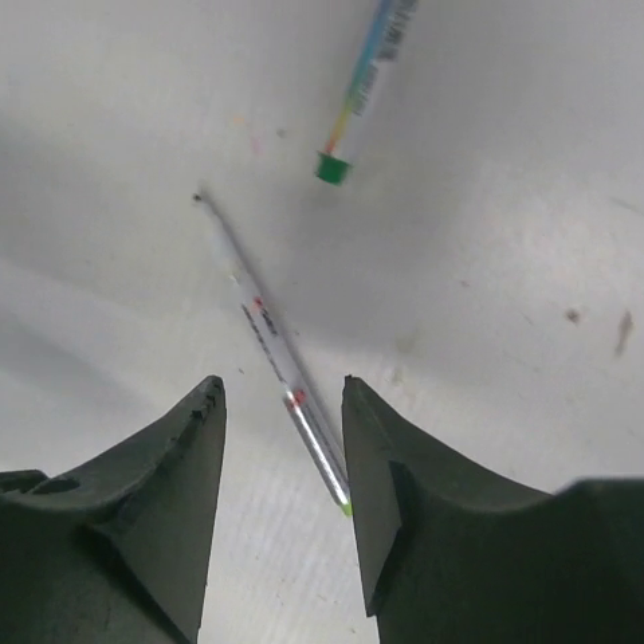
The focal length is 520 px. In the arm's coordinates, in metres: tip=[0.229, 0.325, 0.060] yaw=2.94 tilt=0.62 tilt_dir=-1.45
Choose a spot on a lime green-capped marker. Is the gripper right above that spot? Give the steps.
Lime green-capped marker: pixel (384, 40)
Where the gripper would land: (311, 340)
Gap right in the picture ≈ 0.023 m
Gap up in the picture ≈ 0.094 m
Picture right, in the arm's axes = (cos(yaw), sin(yaw)) = (cos(2.94), sin(2.94)) = (-0.980, 0.200)
Picture up, in the arm's axes = (-sin(yaw), cos(yaw)) = (-0.200, -0.980)
Move = gap right · picture right + gap up · picture up = 0.023 · (-0.980, 0.200) + 0.094 · (-0.200, -0.980) = (-0.041, -0.088) m
Goal = tip + move = (0.229, 0.325) + (-0.041, -0.088) = (0.188, 0.237) m
Length of the move = √((-0.041)² + (-0.088)²) = 0.097 m
Lined up (within 0.02 m)? 0.097 ≥ 0.02, so no
